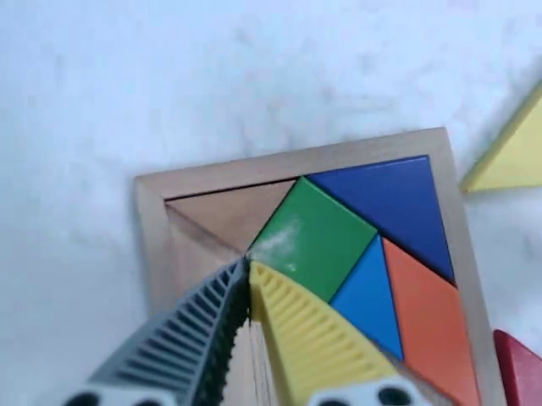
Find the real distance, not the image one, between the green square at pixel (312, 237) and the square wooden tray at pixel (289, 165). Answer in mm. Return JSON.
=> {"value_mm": 26}
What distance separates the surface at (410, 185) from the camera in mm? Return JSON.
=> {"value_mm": 132}
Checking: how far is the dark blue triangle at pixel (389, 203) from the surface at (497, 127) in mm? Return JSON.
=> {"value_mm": 53}
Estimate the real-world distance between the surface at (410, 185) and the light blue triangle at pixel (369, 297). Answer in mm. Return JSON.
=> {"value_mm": 40}
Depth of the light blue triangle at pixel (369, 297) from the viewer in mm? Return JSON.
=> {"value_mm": 128}
